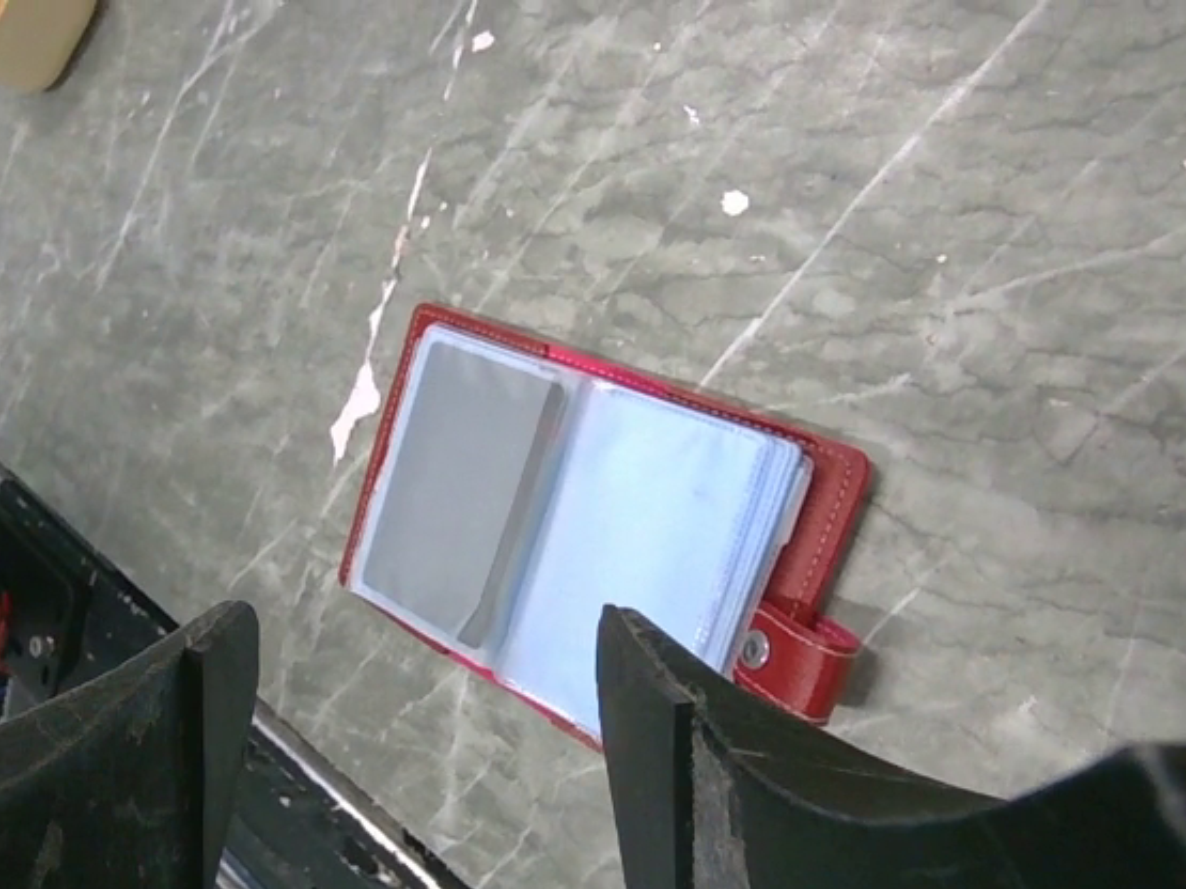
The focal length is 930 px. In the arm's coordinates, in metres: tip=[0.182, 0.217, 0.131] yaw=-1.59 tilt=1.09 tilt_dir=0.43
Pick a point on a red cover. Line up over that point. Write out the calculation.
Red cover: at (806, 652)
Where the gripper would land: (721, 600)
Error right in the image ~ 0.023 m
Error up in the image ~ -0.011 m
Image right, in the arm's axes = (cos(yaw), sin(yaw)) = (cos(-1.59), sin(-1.59)) = (-0.019, -1.000)
Image up, in the arm's axes = (-sin(yaw), cos(yaw)) = (1.000, -0.019)
Move = error right * image right + error up * image up = 0.023 * (-0.019, -1.000) + (-0.011) * (1.000, -0.019) = (-0.011, -0.023) m
New position = tip + move = (0.182, 0.217) + (-0.011, -0.023) = (0.171, 0.194) m
Length of the move = sqrt((-0.011)**2 + (-0.023)**2) = 0.025 m
Lined up before moving (within 0.02 m)? 0.025 >= 0.02, so no
